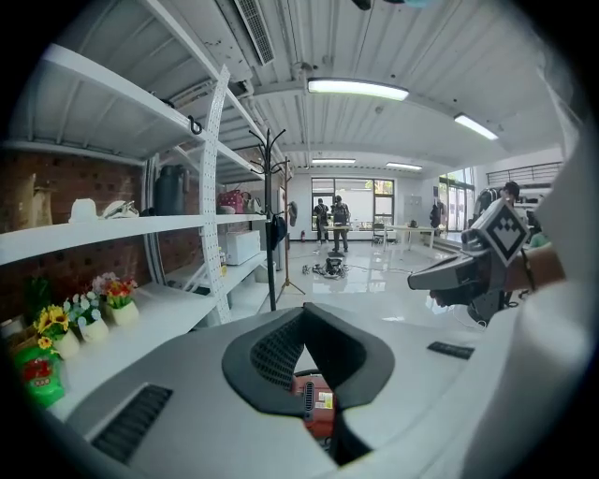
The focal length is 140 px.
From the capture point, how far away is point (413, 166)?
3.343 metres

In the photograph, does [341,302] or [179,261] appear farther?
[341,302]

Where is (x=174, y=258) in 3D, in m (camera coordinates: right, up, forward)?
(-1.109, -0.184, 0.972)

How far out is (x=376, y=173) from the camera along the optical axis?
4.607 meters

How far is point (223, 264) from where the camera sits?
0.876 meters

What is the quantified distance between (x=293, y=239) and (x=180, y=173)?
4.786 m

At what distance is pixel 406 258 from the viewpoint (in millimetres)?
3033

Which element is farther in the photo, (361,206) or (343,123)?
(361,206)

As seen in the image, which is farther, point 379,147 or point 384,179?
point 384,179

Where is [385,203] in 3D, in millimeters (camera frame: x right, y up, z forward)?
(3099, 1276, 4732)

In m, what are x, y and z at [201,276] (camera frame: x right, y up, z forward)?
(-0.564, -0.219, 0.679)

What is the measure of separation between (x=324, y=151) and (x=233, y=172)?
2.832m

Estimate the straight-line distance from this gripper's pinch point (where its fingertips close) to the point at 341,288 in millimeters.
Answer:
1997

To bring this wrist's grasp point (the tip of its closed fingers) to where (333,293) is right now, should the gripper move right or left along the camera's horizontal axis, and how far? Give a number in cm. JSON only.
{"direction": "right", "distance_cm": 41.8}

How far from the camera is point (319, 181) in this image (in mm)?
4830

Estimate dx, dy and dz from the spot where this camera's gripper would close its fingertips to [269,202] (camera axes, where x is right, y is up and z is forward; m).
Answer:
(-0.267, 0.330, 0.962)

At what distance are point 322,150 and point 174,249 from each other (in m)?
3.584

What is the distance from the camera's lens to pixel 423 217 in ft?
15.252

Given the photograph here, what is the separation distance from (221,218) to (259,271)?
1140mm

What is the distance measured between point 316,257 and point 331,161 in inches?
102.29

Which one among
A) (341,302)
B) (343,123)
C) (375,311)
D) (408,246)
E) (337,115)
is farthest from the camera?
(408,246)

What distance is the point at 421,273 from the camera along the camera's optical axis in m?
0.173

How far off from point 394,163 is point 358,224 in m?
2.404

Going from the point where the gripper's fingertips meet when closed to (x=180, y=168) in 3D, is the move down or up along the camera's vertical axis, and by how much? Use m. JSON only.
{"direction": "up", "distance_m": 0.340}

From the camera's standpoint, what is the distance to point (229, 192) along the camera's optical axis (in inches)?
44.73

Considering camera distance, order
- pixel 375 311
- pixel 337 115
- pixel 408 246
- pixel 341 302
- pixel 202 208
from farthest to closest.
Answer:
pixel 408 246, pixel 337 115, pixel 341 302, pixel 375 311, pixel 202 208

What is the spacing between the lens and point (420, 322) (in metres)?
1.047
